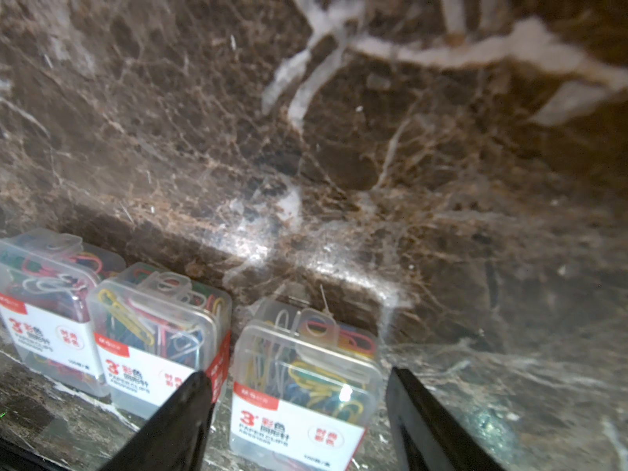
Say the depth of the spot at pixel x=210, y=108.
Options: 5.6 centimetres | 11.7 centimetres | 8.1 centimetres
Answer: 8.1 centimetres
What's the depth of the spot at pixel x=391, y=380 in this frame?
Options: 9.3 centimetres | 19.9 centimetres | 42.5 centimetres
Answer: 9.3 centimetres
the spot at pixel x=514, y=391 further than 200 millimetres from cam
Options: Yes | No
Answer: No
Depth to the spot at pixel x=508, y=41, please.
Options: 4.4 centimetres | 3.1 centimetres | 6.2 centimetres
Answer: 6.2 centimetres
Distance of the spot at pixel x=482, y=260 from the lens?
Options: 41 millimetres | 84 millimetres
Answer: 84 millimetres
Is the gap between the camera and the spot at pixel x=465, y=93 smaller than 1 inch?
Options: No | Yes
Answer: No
